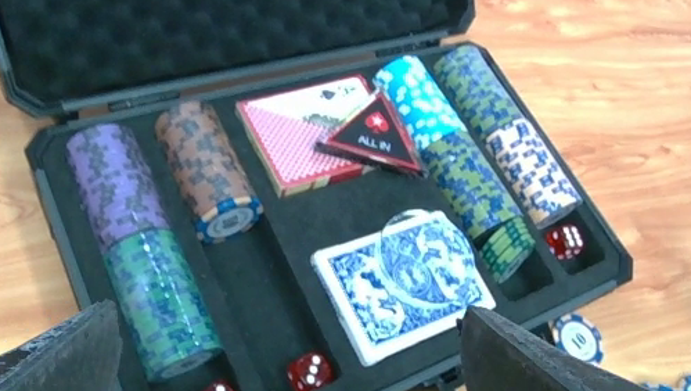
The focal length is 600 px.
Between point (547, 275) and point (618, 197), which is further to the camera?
point (618, 197)

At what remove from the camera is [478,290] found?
34.8cm

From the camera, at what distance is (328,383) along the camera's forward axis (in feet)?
0.99

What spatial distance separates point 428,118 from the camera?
1.298ft

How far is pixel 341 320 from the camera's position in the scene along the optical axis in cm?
31.6

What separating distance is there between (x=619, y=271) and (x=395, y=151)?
0.17m

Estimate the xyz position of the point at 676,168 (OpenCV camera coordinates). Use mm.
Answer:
(291, -22, 556)

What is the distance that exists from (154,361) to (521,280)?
0.784 feet

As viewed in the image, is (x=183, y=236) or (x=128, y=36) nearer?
(x=183, y=236)

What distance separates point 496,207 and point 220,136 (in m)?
0.17

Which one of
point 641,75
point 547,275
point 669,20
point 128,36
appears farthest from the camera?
point 669,20

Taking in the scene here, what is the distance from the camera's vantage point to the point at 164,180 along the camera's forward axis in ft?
1.08

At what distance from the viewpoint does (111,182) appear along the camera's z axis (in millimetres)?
300

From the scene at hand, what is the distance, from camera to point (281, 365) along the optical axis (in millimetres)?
316

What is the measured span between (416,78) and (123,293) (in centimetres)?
23.5

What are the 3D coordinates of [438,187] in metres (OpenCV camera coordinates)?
(0.057, -0.004, 0.386)

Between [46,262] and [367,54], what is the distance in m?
0.25

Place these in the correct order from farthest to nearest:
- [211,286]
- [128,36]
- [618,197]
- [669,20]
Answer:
[669,20] > [618,197] > [128,36] > [211,286]

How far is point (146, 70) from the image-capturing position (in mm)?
364

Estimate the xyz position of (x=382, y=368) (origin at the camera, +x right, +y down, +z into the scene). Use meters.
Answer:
(0.019, 0.090, 0.310)

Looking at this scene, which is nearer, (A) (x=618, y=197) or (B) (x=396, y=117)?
(B) (x=396, y=117)

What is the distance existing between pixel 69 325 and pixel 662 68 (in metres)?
0.65

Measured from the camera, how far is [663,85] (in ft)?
2.02
